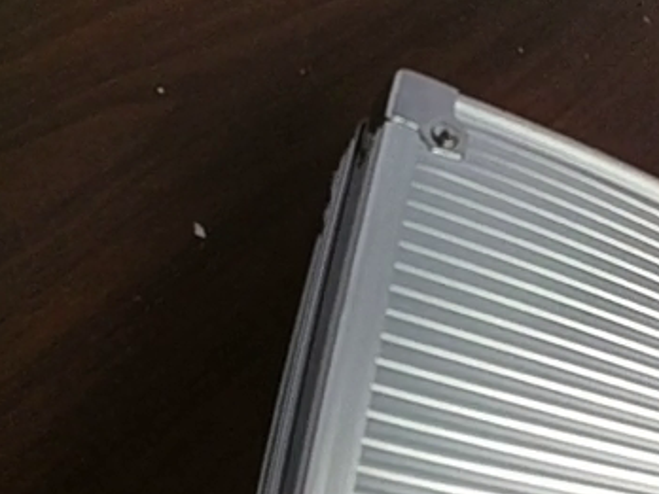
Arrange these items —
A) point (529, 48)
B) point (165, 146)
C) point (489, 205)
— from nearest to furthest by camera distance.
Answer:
point (489, 205), point (165, 146), point (529, 48)

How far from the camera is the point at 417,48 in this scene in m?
0.236

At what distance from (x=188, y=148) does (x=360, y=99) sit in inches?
2.46

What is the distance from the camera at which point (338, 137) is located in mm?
207

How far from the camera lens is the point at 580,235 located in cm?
13.4

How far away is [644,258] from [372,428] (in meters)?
0.080

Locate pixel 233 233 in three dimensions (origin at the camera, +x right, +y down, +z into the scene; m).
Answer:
(-0.027, -0.004, 0.183)

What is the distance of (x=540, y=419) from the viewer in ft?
0.370

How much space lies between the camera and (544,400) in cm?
11.4

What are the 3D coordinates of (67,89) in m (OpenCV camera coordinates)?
(-0.085, -0.052, 0.191)

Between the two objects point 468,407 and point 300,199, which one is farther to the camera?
point 300,199

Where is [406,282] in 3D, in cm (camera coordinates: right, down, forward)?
(1.4, 0.7, 11.8)

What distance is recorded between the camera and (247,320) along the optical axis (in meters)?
0.172

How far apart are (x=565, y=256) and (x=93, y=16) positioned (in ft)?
0.577

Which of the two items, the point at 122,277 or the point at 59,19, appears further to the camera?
the point at 59,19

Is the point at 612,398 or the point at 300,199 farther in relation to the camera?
the point at 300,199

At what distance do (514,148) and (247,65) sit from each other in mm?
108

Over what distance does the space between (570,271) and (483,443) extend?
1.74 inches

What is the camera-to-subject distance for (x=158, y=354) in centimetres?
16.2

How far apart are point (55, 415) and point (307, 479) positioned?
83mm

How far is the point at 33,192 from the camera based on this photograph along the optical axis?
0.568ft

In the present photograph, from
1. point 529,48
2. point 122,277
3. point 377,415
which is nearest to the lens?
point 377,415

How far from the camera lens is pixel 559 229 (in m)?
0.133
